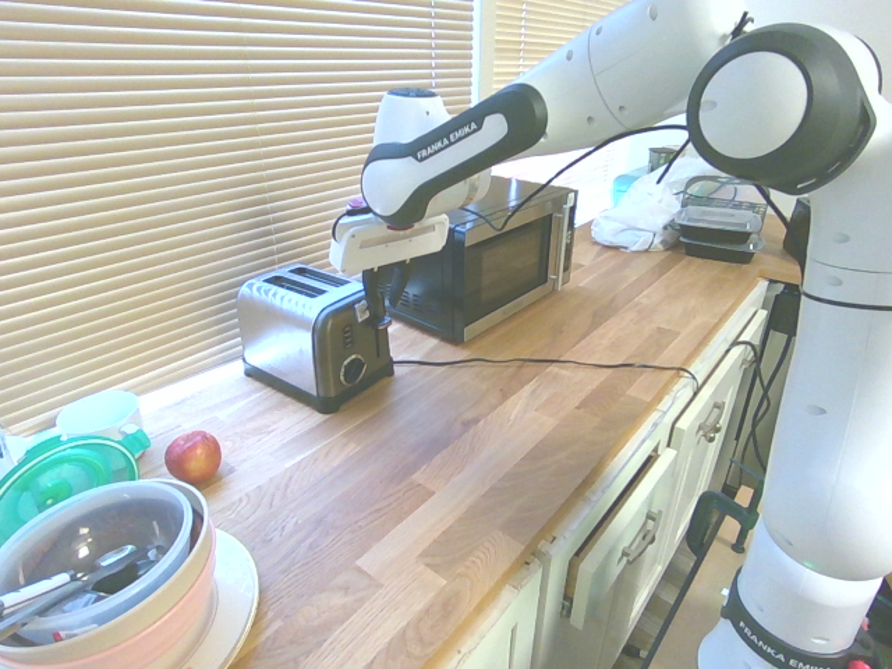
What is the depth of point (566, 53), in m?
0.53
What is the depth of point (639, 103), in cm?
50.4
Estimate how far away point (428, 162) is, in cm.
60.8
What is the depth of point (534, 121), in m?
0.54
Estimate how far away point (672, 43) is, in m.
0.46
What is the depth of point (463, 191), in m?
0.70
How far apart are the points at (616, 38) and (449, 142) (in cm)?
18.3
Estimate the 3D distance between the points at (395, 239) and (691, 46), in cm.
48.8
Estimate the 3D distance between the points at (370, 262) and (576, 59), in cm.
42.4
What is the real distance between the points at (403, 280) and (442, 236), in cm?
9.6
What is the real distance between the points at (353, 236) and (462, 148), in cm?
26.2
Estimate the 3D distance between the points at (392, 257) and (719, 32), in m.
0.53
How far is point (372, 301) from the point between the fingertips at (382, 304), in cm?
3.8
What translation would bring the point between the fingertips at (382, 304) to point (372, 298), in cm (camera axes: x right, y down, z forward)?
-1.1, -0.7, -4.0
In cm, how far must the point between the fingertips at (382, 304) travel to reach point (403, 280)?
5.6
